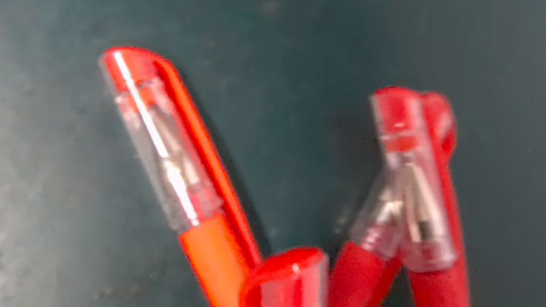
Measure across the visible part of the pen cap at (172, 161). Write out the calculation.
Actual span ≈ 3.8 cm
Edge pixels: (120, 48), (201, 223)
Span in the image = √((201 - 120)² + (223 - 48)²) = 193 px
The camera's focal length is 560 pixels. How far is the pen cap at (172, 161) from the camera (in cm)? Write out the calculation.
Depth = focal length × actual span / span in the image = 560 × 3.8 / 193 = 11.0 cm
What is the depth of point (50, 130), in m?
0.115
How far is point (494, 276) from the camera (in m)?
0.141
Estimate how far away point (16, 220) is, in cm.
11.3
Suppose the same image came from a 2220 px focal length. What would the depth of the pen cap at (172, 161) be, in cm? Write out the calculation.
Depth = focal length × actual span / span in the image = 2220 × 3.8 / 193 = 43.7 cm
